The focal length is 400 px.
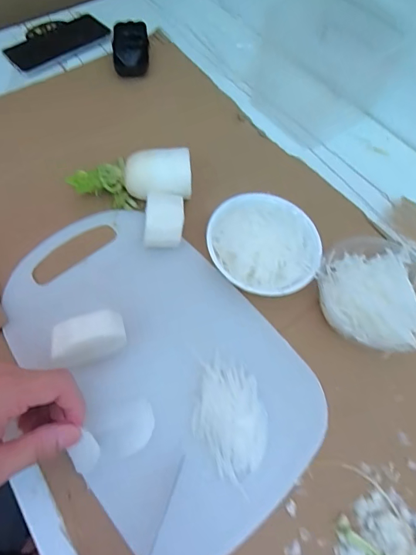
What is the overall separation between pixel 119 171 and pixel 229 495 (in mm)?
327

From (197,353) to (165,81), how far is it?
0.38 meters

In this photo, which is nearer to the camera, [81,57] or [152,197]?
[152,197]

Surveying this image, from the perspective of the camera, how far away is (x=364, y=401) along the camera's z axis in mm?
410

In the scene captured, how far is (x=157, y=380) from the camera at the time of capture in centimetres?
38.3

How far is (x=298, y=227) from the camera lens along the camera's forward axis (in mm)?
421

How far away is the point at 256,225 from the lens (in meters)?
0.41

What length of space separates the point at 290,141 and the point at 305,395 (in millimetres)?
332

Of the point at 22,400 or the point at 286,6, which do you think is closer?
the point at 22,400

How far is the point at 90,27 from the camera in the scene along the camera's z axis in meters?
0.59

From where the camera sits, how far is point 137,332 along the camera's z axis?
40.3 cm

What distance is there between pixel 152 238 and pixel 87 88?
0.926ft

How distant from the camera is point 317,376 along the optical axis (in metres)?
0.41

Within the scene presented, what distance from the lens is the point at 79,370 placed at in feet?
1.24

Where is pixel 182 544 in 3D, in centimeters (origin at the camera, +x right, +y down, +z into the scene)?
(-2.2, 19.7, 33.6)

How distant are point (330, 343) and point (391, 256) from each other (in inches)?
4.12

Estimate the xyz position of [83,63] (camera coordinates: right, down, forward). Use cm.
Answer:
(-19.6, -33.6, 57.4)

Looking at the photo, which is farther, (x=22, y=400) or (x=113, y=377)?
(x=113, y=377)

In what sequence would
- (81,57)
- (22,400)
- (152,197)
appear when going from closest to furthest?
1. (22,400)
2. (152,197)
3. (81,57)

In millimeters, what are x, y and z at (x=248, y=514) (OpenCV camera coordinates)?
(28, 182, 352)

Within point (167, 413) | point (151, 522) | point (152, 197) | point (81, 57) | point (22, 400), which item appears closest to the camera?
point (22, 400)

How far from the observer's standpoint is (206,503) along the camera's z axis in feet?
1.15

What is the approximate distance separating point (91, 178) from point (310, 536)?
376 mm
